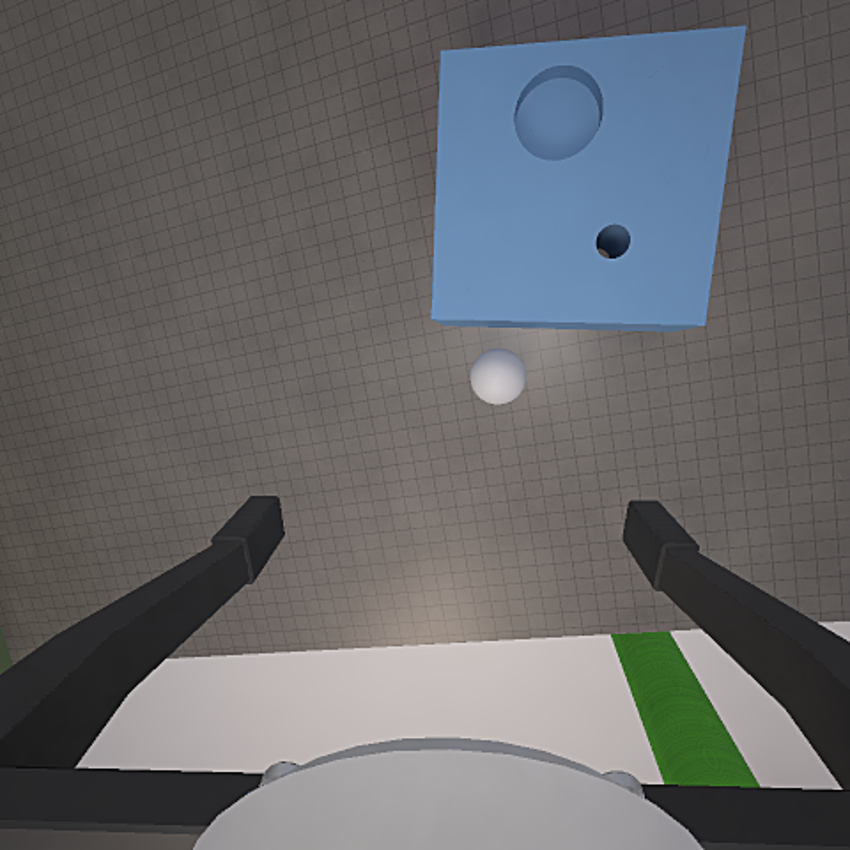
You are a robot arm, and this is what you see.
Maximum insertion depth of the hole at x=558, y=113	0.4 inches
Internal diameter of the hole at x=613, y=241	0.8 inches
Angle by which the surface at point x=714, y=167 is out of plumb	90 deg
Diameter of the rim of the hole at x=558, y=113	2.1 inches
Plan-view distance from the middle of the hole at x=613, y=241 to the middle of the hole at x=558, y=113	3.3 inches
